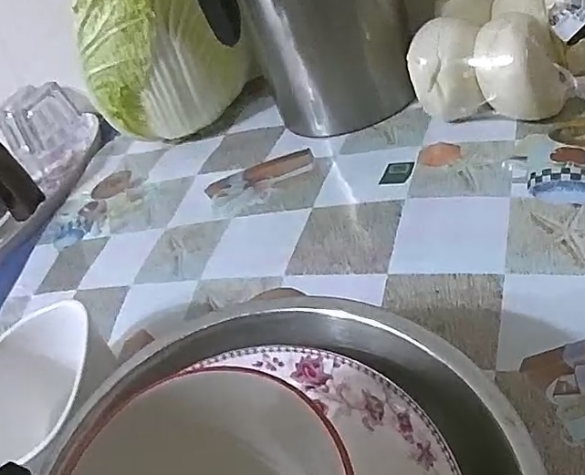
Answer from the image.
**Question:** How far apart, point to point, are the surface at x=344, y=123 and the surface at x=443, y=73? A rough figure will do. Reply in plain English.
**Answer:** About 10 centimeters apart.

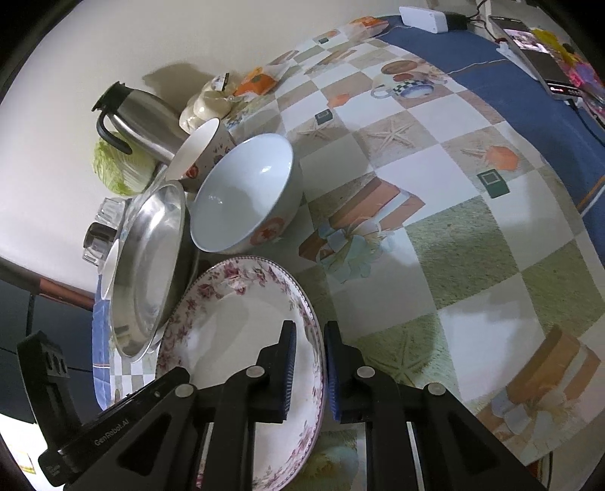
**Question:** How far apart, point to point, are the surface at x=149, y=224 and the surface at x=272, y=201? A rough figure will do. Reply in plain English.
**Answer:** About 22 centimeters apart.

